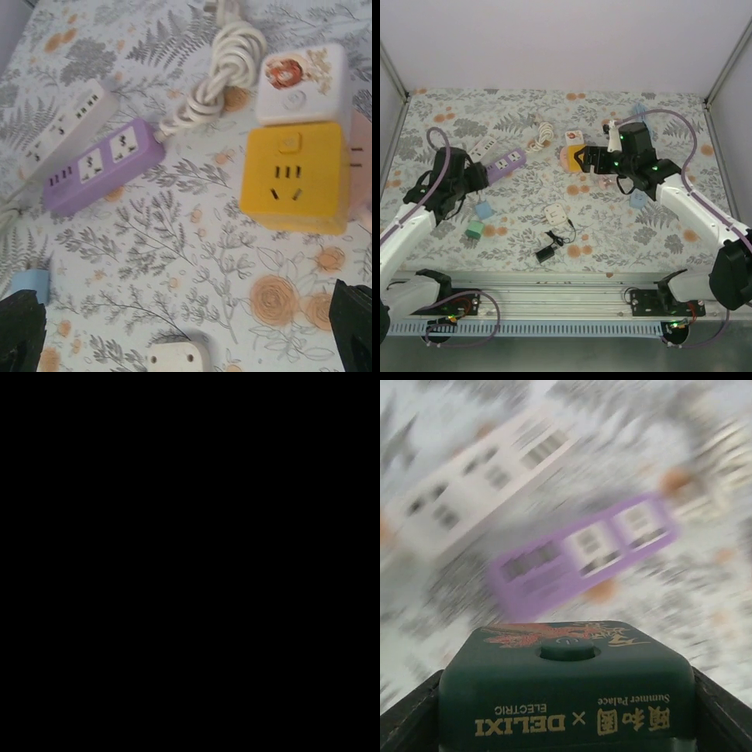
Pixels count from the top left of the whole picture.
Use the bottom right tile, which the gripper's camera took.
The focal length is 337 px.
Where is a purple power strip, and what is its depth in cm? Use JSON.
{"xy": [583, 554], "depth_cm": 24.7}
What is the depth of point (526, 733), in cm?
6.4
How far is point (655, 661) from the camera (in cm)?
7.1
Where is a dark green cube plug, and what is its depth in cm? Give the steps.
Position in the image: (566, 690)
Edges: (439, 686), (694, 686)
Span in pixels = 694 - 439 = 255 px
Physical span ~ 5.3 cm
Distance from the camera = focal length * physical span / span in pixels = 337 * 5.3 / 255 = 7.0 cm
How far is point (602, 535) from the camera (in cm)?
25.7
